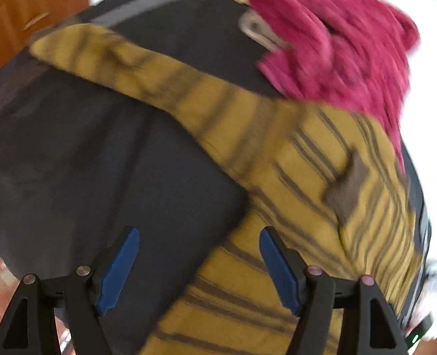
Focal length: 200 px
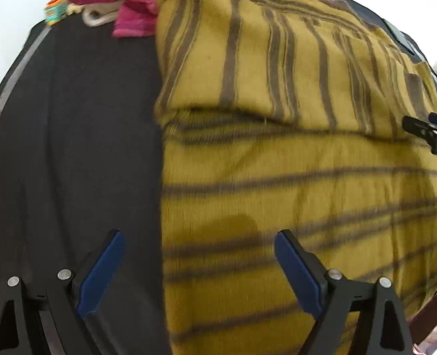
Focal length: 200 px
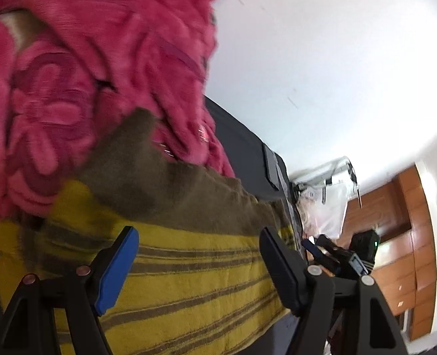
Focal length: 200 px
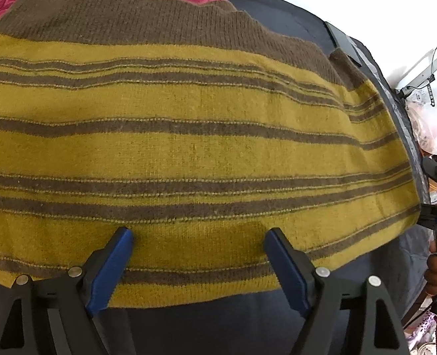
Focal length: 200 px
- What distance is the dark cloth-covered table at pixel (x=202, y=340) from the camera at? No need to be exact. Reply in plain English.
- Roughly 5 inches from the viewpoint.
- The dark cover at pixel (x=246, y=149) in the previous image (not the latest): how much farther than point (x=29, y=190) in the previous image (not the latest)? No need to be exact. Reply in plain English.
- It's 19 inches deeper.
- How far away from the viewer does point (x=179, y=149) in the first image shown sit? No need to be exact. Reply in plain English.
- Somewhere near 8 inches.
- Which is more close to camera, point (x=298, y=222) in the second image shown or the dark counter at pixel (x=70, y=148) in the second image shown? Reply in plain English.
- Point (x=298, y=222) in the second image shown is nearer.
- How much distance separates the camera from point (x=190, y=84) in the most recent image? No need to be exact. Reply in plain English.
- About 5 inches.
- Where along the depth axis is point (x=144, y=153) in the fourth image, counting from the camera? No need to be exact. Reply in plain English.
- Point (x=144, y=153) in the fourth image sits about 5 inches away.
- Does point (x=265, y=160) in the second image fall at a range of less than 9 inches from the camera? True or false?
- true
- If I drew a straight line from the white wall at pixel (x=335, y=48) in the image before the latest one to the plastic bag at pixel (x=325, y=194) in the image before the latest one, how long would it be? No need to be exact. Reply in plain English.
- Close to 35 inches.
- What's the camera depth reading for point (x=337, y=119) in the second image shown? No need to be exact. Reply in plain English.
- 7 inches.
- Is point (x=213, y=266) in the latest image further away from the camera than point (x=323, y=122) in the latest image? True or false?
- false
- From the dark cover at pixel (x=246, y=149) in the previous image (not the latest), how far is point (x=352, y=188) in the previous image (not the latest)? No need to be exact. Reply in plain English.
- approx 40 inches
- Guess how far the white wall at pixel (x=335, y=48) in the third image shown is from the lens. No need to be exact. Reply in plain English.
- About 14 inches from the camera.
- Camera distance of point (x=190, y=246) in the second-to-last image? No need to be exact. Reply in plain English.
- It's about 8 inches away.
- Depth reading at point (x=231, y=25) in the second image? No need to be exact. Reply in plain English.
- It's about 6 inches away.
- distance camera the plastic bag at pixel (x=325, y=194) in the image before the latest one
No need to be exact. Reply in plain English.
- Roughly 42 inches from the viewpoint.
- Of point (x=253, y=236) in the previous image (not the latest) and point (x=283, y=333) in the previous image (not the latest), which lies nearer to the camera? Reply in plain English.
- The closer one is point (x=253, y=236) in the previous image (not the latest).
